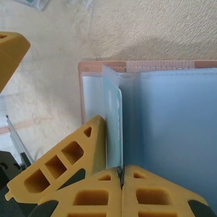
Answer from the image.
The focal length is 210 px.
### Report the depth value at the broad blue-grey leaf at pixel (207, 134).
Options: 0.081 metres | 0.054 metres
0.081 metres

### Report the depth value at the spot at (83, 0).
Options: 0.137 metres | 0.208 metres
0.137 metres

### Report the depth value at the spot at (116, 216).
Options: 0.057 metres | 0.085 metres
0.057 metres

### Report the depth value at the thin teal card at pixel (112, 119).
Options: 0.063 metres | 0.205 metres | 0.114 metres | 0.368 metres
0.114 metres

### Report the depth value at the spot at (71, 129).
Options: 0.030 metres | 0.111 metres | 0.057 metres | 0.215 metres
0.215 metres

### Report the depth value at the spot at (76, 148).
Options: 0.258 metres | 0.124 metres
0.124 metres

